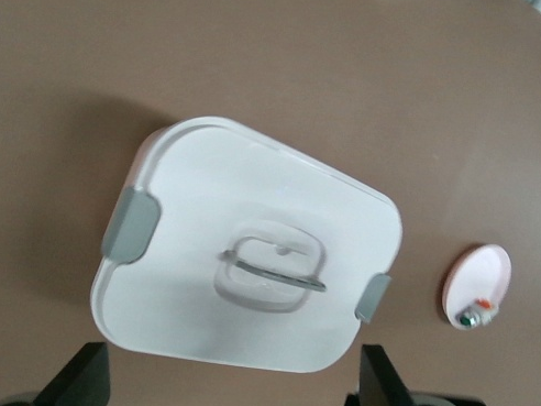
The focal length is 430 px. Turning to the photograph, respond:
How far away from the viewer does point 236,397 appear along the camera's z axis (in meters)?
0.680

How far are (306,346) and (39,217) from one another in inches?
13.36

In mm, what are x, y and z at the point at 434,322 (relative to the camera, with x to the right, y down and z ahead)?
(331, 241, 860)

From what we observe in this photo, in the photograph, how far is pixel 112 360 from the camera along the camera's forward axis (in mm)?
560

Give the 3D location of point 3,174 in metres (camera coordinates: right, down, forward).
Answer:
(-0.281, -0.030, 0.441)

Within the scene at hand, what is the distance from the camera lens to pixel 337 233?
18.63 inches

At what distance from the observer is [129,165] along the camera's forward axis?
1.636 feet

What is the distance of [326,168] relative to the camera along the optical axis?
0.443 metres

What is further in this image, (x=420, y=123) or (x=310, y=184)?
(x=420, y=123)

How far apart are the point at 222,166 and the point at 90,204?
0.199m

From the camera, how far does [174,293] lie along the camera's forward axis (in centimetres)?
40.1

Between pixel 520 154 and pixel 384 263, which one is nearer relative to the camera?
pixel 384 263

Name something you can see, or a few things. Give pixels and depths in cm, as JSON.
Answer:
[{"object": "box", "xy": [203, 300], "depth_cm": 41.9}]

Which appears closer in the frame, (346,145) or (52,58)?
(52,58)

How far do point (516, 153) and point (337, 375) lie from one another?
1.774 ft

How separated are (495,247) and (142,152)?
729 mm

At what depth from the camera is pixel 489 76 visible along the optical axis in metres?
0.728

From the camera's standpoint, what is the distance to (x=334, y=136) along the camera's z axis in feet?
2.027
